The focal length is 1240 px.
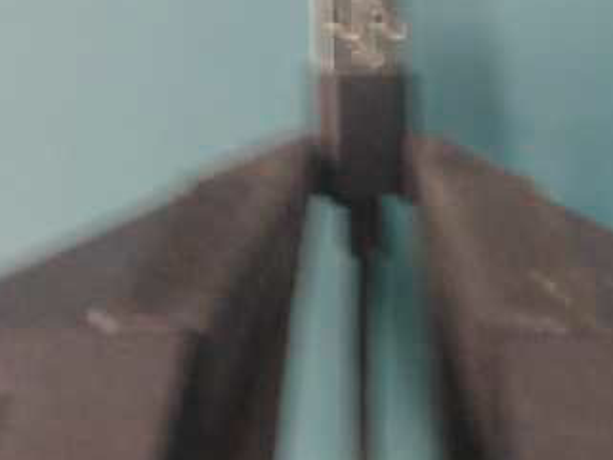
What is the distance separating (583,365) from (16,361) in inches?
1.49

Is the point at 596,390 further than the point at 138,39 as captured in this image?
No

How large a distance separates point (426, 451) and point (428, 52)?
5.4cm

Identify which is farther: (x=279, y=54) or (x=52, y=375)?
(x=279, y=54)

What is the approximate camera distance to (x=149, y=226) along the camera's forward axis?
0.11 metres

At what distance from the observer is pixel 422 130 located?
167 millimetres

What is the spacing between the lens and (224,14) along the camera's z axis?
0.17 metres

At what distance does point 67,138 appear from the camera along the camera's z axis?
0.17 metres

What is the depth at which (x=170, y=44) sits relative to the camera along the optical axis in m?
0.17

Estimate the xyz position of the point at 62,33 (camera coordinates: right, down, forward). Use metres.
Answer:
(-0.033, -0.027, 0.170)

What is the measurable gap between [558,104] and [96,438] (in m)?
0.10

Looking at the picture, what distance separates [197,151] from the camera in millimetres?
168

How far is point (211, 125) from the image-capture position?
0.17 metres

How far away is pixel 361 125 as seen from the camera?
0.16m

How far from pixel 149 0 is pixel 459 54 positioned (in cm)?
4.3

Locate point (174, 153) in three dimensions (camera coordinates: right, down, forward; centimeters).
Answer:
(-1.8, -1.0, 16.8)

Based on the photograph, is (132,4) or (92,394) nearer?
(92,394)

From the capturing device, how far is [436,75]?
16.7 centimetres

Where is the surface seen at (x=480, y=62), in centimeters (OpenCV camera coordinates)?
(2.3, -2.3, 16.6)

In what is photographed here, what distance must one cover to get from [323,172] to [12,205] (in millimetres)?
42
